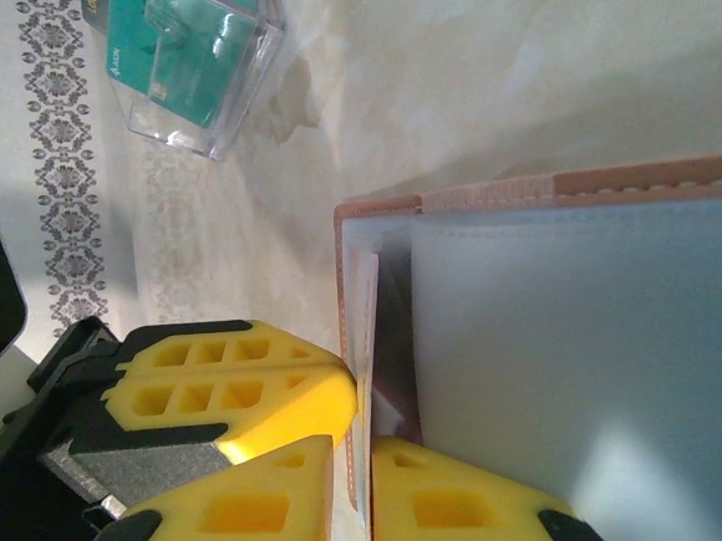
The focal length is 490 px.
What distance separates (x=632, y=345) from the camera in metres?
0.077

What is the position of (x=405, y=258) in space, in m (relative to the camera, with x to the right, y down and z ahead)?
(0.011, -0.003, 0.126)

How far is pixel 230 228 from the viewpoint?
0.267 metres

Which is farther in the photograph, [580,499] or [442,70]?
[442,70]

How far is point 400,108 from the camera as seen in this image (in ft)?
0.429

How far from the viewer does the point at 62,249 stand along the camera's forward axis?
25.31 inches

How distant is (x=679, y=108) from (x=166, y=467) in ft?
0.401

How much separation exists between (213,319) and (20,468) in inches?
8.04

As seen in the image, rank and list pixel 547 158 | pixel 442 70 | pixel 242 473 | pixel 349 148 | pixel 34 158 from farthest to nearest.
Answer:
pixel 34 158, pixel 349 148, pixel 442 70, pixel 547 158, pixel 242 473

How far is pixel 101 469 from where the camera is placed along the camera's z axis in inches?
4.40

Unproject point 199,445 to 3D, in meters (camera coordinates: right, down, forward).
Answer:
(-0.037, 0.040, 0.110)

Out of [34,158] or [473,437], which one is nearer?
[473,437]

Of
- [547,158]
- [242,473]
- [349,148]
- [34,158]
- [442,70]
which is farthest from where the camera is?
[34,158]

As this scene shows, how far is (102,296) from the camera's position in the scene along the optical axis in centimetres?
67.3

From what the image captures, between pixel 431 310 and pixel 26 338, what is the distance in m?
0.692

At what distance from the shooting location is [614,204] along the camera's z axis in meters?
0.080

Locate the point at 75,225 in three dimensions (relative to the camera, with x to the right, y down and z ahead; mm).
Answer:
(-387, -61, 649)

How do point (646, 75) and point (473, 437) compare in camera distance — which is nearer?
point (646, 75)

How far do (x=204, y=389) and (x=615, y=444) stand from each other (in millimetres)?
96

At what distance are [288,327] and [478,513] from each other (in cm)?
14.9

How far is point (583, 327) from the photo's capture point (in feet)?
0.275

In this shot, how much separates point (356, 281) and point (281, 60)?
0.099m

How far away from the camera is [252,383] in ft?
0.420
